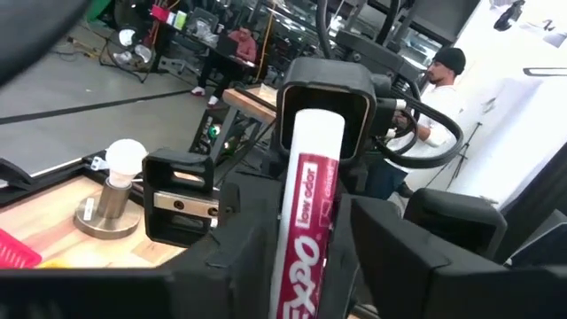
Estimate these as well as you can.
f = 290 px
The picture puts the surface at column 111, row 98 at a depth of 2.93 m.
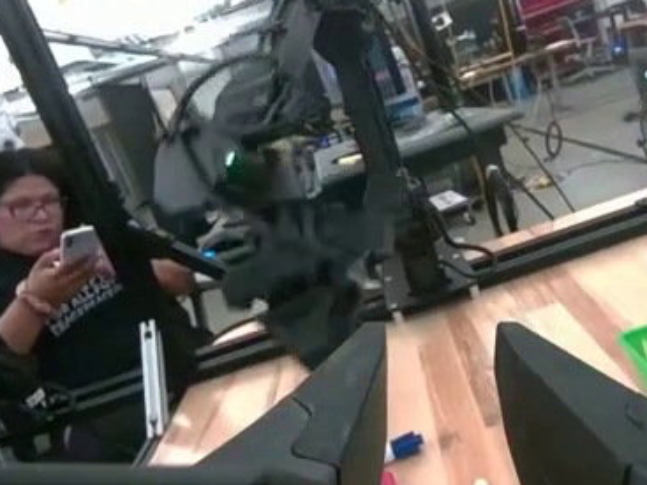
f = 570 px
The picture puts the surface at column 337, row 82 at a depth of 0.68 m.
